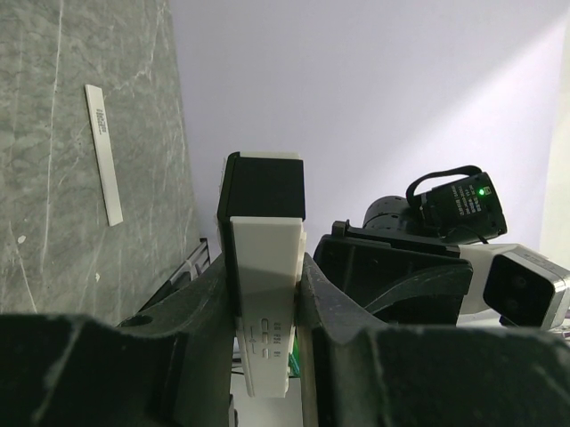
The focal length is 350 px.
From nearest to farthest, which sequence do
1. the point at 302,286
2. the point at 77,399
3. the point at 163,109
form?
1. the point at 77,399
2. the point at 302,286
3. the point at 163,109

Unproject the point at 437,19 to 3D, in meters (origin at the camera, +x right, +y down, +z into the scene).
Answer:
(0.329, -0.421, 0.738)

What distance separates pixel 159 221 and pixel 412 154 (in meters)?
0.562

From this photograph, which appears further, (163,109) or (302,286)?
(163,109)

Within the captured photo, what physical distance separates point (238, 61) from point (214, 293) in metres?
0.749

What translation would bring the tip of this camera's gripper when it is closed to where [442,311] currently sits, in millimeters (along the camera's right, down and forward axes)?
(118, 50, 95)

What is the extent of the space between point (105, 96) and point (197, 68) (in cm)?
39.6

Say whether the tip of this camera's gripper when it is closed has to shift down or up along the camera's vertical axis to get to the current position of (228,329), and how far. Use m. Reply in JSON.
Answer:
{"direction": "down", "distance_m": 0.020}

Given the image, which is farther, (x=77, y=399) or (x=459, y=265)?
(x=459, y=265)

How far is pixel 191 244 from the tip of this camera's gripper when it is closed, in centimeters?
60.1

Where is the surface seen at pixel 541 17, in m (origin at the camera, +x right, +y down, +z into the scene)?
(0.552, -0.425, 0.739)

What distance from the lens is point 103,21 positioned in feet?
1.351

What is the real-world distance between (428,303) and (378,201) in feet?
0.420

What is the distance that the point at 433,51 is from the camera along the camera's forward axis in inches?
29.46

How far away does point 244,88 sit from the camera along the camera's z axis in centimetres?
76.0

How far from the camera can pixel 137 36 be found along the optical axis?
0.515 meters

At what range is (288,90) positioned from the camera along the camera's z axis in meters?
0.761

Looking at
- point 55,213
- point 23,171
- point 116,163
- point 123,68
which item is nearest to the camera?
point 23,171

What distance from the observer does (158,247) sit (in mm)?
529

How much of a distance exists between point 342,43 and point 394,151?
0.261 metres

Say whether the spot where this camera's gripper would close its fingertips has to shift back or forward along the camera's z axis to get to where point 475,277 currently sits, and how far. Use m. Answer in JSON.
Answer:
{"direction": "forward", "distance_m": 0.100}

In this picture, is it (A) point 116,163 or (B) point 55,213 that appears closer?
(B) point 55,213

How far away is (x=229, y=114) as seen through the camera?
2.522 ft

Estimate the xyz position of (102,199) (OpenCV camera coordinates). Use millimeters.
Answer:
(-197, -17, 377)

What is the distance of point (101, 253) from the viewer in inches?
14.40

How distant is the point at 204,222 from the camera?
2.654ft

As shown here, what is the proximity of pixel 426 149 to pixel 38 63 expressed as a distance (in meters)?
0.722
